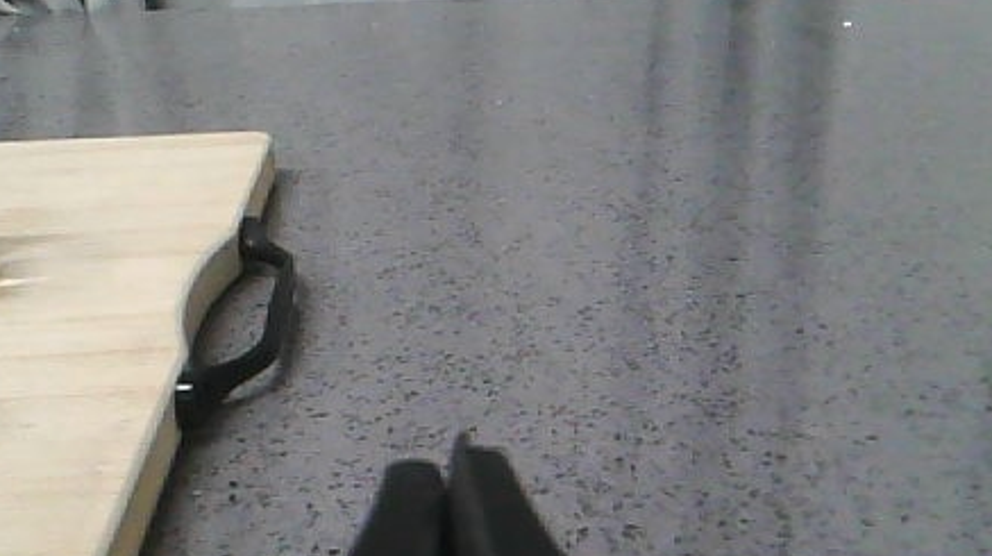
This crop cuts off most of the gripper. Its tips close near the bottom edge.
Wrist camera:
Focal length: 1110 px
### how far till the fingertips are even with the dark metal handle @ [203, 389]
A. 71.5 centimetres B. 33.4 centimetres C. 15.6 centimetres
C

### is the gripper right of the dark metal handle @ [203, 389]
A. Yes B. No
A

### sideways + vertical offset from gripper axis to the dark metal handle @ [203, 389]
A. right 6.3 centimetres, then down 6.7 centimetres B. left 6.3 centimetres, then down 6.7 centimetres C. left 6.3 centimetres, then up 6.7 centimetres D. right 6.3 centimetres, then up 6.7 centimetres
B

